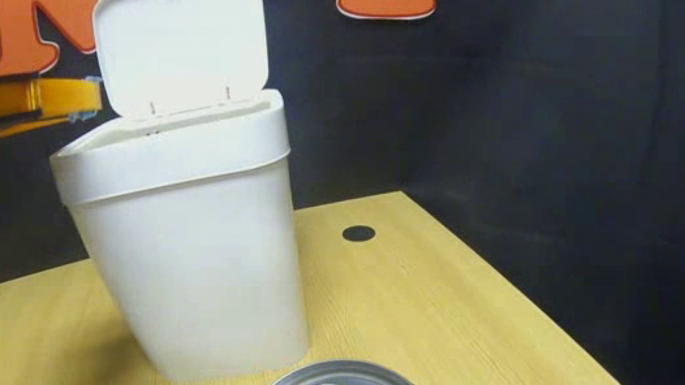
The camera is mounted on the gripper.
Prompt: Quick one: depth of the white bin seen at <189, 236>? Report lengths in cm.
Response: 32.5

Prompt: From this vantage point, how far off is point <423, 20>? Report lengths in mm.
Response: 611

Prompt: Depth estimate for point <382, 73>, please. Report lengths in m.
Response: 0.658

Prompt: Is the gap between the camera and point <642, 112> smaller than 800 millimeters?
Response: Yes.

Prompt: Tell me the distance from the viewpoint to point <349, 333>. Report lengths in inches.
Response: 17.4

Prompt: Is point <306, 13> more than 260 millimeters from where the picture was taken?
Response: Yes.

